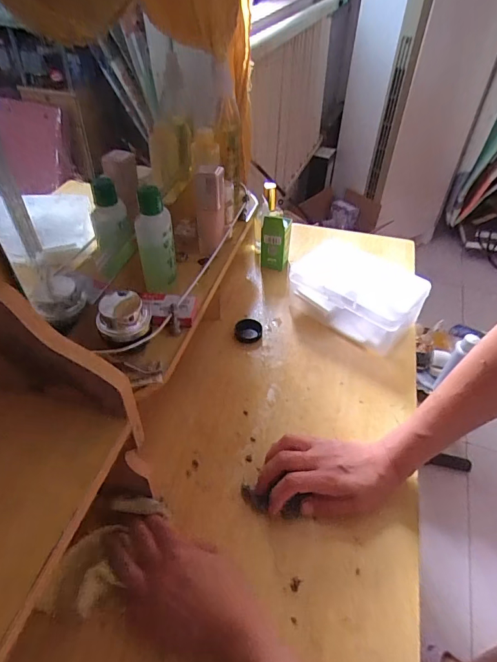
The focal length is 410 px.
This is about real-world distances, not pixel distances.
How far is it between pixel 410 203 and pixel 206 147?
4.707 feet

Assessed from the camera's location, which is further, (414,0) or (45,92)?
(45,92)

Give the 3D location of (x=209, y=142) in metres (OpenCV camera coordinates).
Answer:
(-0.049, -0.239, 0.522)

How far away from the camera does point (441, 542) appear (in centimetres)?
101.6

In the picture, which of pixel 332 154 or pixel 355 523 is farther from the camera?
pixel 332 154

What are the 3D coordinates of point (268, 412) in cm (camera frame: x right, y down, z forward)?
(2.4, 9.9, 50.1)

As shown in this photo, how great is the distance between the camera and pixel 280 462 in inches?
16.11

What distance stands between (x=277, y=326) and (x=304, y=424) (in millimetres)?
165

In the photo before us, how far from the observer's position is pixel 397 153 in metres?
1.533

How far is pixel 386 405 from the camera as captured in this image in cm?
50.4

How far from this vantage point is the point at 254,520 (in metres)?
0.407

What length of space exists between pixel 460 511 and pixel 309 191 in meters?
1.194

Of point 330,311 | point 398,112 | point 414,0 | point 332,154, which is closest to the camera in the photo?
point 330,311

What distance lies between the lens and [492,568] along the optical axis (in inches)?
39.11

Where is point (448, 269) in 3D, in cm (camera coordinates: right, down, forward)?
(87.0, -26.8, 179.5)

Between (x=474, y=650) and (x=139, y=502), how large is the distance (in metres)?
0.906

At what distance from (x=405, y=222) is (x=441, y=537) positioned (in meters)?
1.250

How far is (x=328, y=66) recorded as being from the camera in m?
1.459

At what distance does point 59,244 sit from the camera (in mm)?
661

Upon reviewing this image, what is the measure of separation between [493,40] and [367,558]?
1.667 m

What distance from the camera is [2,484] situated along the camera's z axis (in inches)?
10.04

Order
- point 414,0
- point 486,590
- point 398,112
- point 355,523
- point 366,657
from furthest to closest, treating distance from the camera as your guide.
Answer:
point 398,112
point 414,0
point 486,590
point 355,523
point 366,657

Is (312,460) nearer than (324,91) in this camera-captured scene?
Yes
